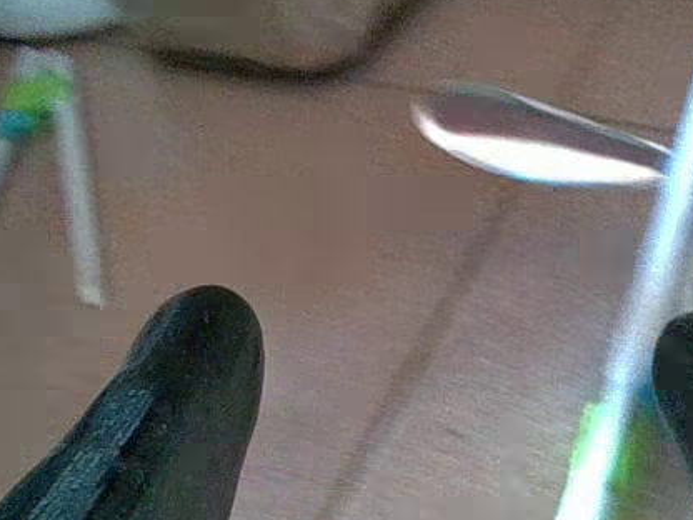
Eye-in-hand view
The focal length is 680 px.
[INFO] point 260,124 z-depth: 261 mm.
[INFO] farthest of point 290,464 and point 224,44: Point 224,44.
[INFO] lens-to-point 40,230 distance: 244 mm.
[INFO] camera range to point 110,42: 320 mm.
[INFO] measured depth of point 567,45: 256 mm.
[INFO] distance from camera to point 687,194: 137 mm.
